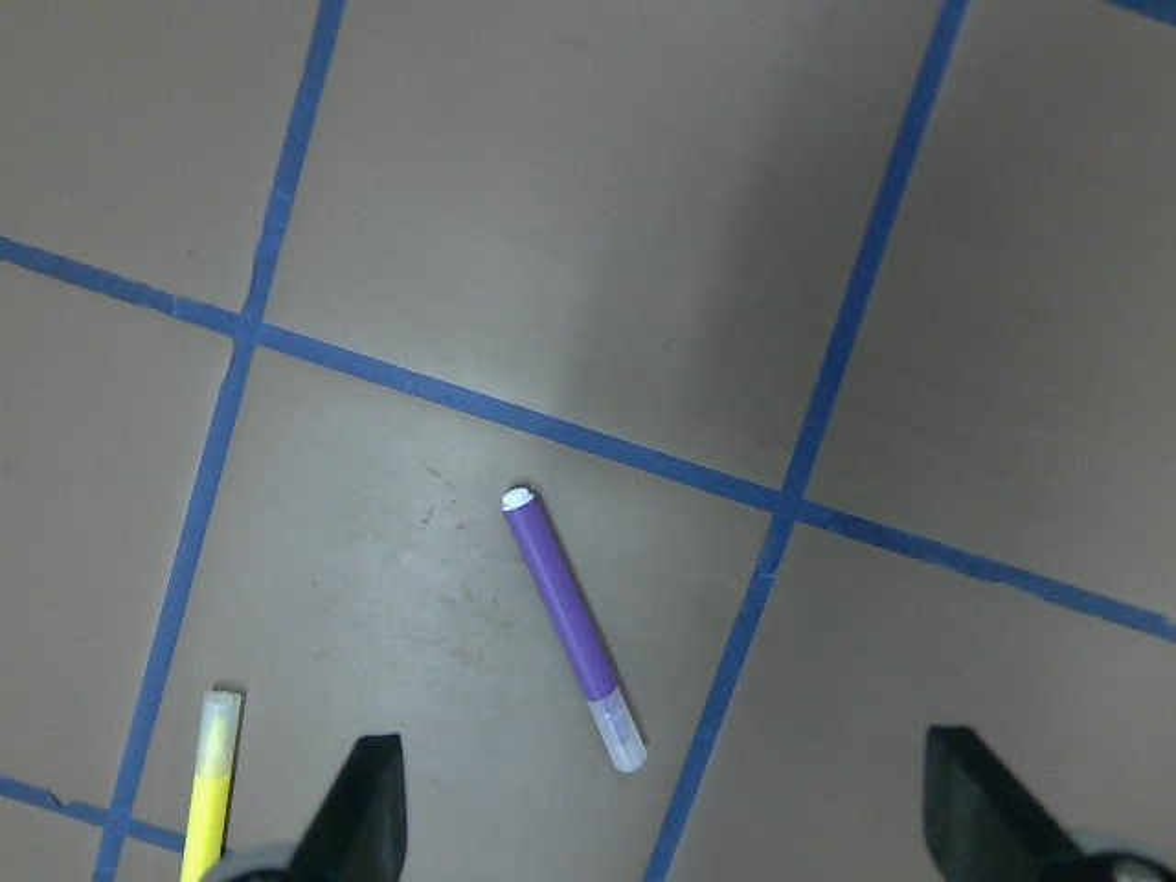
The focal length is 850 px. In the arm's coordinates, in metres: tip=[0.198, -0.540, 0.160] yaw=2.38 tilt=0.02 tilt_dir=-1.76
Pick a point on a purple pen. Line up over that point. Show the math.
Purple pen: pixel (524, 513)
Where the gripper would land: (631, 529)
Gap right in the picture: about -0.045 m
Gap up in the picture: about 0.010 m
Picture right, in the arm's axes = (cos(yaw), sin(yaw)) = (cos(2.38), sin(2.38)) = (-0.724, 0.690)
Picture up, in the arm's axes = (-sin(yaw), cos(yaw)) = (-0.690, -0.724)
Move = gap right * picture right + gap up * picture up = -0.045 * (-0.724, 0.690) + 0.010 * (-0.690, -0.724) = (0.026, -0.038) m
Goal = tip + move = (0.198, -0.540) + (0.026, -0.038) = (0.224, -0.578) m
Distance to move = sqrt(0.026^2 + (-0.038)^2) = 0.046 m
Lined up already (within 0.02 m)? 0.046 >= 0.02, so no
